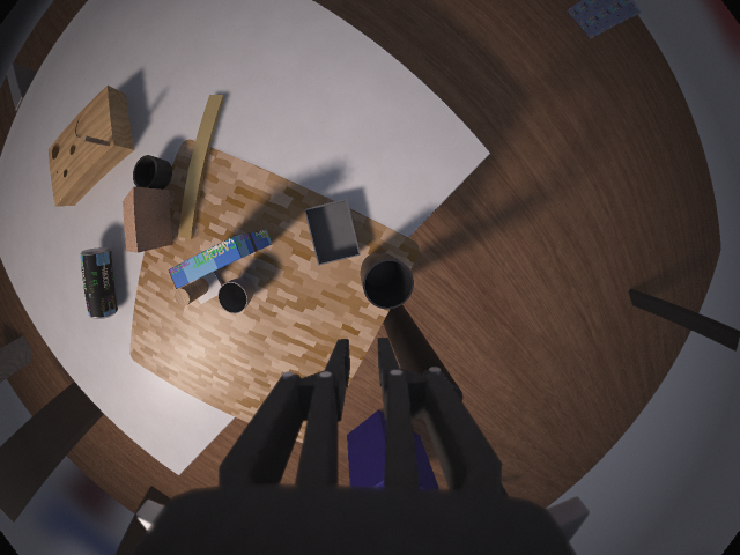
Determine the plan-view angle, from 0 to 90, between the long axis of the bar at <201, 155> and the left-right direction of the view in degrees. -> 77
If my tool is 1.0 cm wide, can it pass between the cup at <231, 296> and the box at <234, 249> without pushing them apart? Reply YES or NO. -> YES
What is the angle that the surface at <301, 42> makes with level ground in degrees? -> 0
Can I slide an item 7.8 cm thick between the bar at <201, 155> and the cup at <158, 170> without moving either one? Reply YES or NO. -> NO
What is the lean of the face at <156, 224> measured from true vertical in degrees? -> 0
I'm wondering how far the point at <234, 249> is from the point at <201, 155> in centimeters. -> 21.2
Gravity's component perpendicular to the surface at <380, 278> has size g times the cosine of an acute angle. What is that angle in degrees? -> 1
